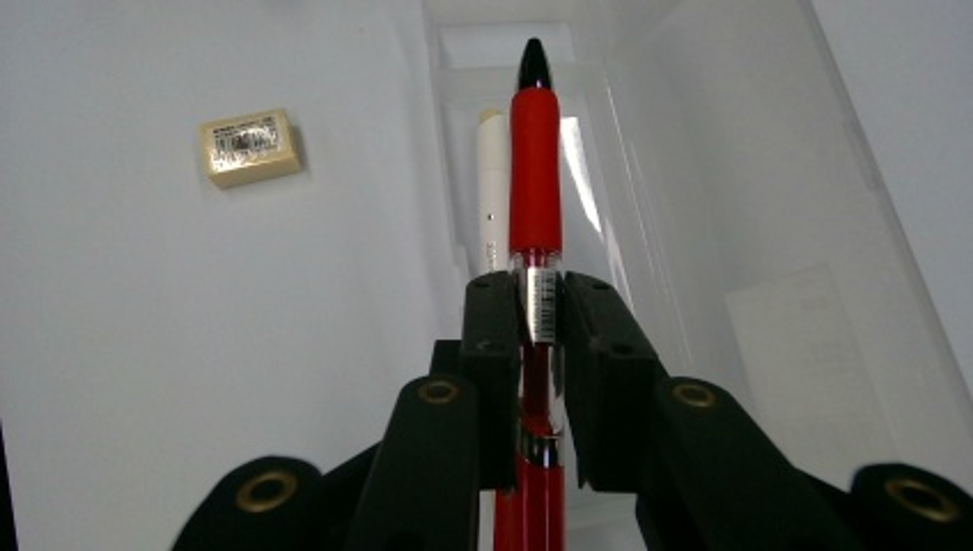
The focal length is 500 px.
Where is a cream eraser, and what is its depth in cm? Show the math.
Pixel: (244, 143)
Endpoints: (203, 158), (292, 138)
Apparent size = √((292 - 203)² + (158 - 138)²) = 91 px
Real size ≈ 3.3 cm
Distance = focal length · real size / apparent size = 500 · 3.3 / 91 = 18.1 cm
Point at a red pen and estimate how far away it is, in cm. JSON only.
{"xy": [524, 522], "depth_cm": 8.2}
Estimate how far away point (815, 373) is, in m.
0.137
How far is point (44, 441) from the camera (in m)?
0.165
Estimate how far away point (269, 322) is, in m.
0.182
